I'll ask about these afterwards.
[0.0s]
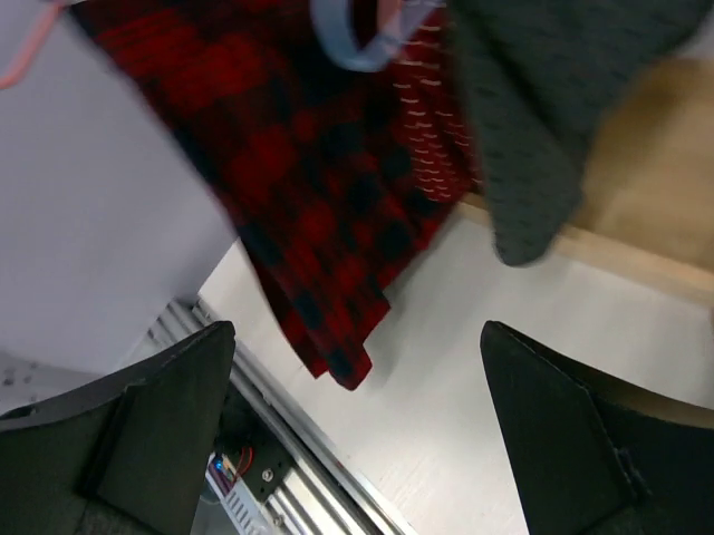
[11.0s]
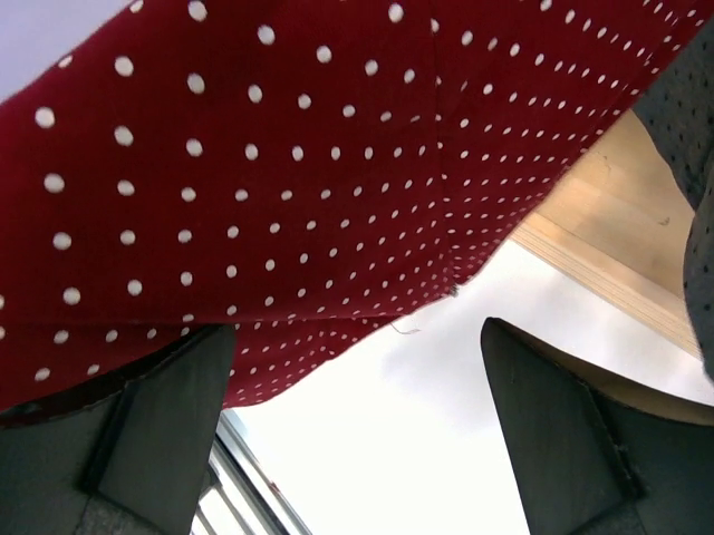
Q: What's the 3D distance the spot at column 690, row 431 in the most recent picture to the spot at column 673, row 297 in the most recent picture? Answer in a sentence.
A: The vector from the spot at column 690, row 431 in the most recent picture to the spot at column 673, row 297 in the most recent picture has a length of 38 centimetres.
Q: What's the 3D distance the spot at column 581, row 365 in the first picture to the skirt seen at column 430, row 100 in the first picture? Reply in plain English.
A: Straight-line distance, the spot at column 581, row 365 in the first picture to the skirt seen at column 430, row 100 in the first picture: 24 centimetres.
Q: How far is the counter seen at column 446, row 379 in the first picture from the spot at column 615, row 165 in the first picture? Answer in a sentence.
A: Taking depth into account, the counter seen at column 446, row 379 in the first picture and the spot at column 615, row 165 in the first picture are 32 centimetres apart.
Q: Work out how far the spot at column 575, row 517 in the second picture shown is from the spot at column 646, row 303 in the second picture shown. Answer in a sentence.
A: Measured in 3D, the distance from the spot at column 575, row 517 in the second picture shown to the spot at column 646, row 303 in the second picture shown is 36 centimetres.
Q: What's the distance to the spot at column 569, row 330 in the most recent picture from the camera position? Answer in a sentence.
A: The spot at column 569, row 330 in the most recent picture is at a depth of 42 centimetres.
